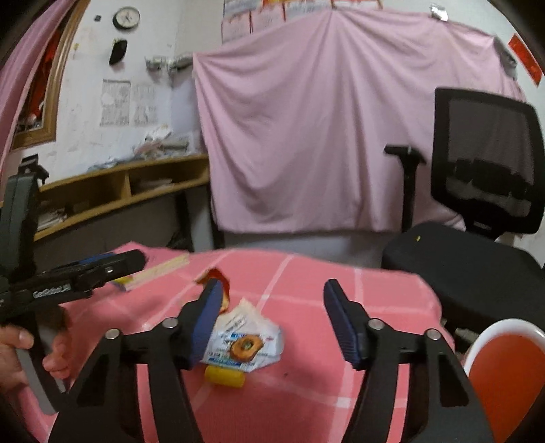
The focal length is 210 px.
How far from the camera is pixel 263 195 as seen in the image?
1030 millimetres

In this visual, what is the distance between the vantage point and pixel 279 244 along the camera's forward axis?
114.2cm

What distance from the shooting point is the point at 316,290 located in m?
0.236

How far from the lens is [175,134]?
114.0 centimetres

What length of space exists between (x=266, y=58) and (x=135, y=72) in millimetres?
789

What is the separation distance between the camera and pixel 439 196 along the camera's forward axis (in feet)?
1.752

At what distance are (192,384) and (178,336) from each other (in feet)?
0.369

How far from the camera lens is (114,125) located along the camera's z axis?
801 mm

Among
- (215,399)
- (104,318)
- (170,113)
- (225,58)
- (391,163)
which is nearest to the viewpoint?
(215,399)

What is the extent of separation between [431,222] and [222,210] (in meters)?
0.962

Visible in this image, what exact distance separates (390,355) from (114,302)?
1.031 ft

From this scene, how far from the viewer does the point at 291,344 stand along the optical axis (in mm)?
166

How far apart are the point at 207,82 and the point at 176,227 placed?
38.02 inches

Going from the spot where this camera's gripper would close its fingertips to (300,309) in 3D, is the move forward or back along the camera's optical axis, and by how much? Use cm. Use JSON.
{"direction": "forward", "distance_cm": 8.0}

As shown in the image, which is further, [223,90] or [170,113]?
[170,113]

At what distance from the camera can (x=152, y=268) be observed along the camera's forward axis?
296mm

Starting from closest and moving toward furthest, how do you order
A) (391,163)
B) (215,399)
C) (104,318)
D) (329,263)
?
(215,399) → (104,318) → (329,263) → (391,163)

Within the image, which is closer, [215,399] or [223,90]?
[215,399]

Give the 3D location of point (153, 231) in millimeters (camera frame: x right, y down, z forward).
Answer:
(-734, 27, 1169)

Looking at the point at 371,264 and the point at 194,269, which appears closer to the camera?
the point at 194,269

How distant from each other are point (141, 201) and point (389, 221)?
1.050 m

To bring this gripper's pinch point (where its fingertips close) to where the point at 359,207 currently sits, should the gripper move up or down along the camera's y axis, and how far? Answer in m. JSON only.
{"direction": "up", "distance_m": 0.127}

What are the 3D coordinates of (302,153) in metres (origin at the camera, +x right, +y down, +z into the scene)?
(0.148, -0.338, 0.915)

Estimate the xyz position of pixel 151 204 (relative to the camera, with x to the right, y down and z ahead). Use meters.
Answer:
(-0.729, -0.140, 1.127)

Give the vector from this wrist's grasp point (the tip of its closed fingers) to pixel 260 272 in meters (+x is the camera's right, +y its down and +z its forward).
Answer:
(-0.015, 0.026, 0.159)

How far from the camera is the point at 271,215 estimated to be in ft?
3.518

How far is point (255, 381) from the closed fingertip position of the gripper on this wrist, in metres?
0.084
